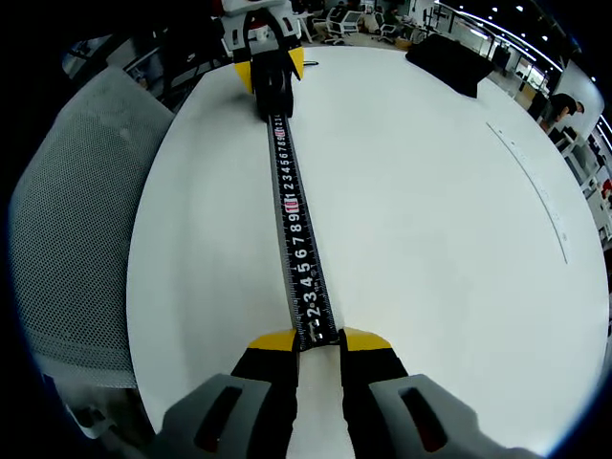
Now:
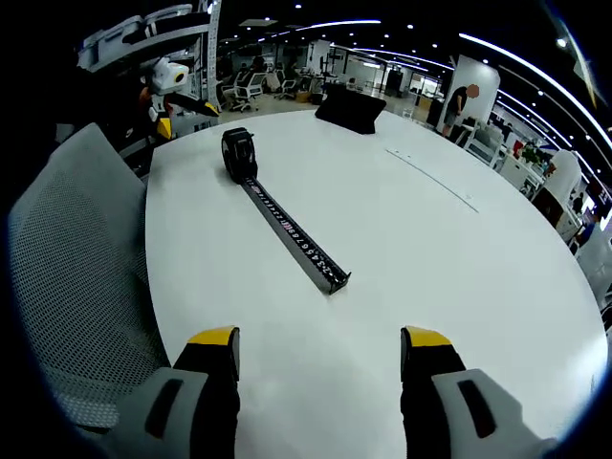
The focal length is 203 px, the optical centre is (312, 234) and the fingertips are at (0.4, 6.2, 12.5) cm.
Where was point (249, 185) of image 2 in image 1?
[273, 127]
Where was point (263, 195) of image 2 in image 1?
[285, 144]
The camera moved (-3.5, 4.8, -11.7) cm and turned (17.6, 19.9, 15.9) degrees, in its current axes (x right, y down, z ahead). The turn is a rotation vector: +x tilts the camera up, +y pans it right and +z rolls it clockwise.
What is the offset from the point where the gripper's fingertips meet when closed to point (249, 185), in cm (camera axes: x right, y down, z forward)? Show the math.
Same point in image 1: (273, 127)
Lens distortion: significant, but it mostly cancels in the depth
With the camera's turn undone = (273, 127) rotated by (-17.6, -19.9, -15.9) degrees = (178, 212)
Parallax in x = 178 - 249 = -71 px
Pixels from centre = 178 - 312 = -134 px
Depth = (focal length × move right - pixels from centre × move ahead) / parallax = (203 × (-3.5) - (-134) × (-11.7)) / (-71) = (-710.5 - 1567.8) / (-71) = -2278.3 / (-71) = 32.1 cm
Right of the camera ≈ -10.7 cm
Down from the camera ≈ -8.2 cm
From the fingertips = (right, down, depth) - fingertips = (-10.7, -8.2, 32.1) - (0.4, 6.2, 12.5) = (-11.1, -14.4, 19.6) cm
If I closed now, would that point be between the fingertips? no
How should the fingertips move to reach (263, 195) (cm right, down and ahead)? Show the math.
Same point in image 1: (285, 144)
Lens distortion: small
With the camera's turn undone = (285, 144) rotated by (-17.6, -19.9, -15.9) degrees = (195, 226)
Parallax in x = 195 - 263 = -68 px
Pixels from centre = 195 - 312 = -117 px
Depth = (focal length × move right - pixels from centre × move ahead) / parallax = (203 × (-3.5) - (-117) × (-11.7)) / (-68) = (-710.5 - 1368.9) / (-68) = -2079.4 / (-68) = 30.6 cm
Right of the camera ≈ -7.7 cm
Down from the camera ≈ -6.1 cm
From the fingertips = (right, down, depth) - fingertips = (-7.7, -6.1, 30.6) - (0.4, 6.2, 12.5) = (-8.1, -12.3, 18.1) cm
If I closed now, would that point be between the fingertips? no
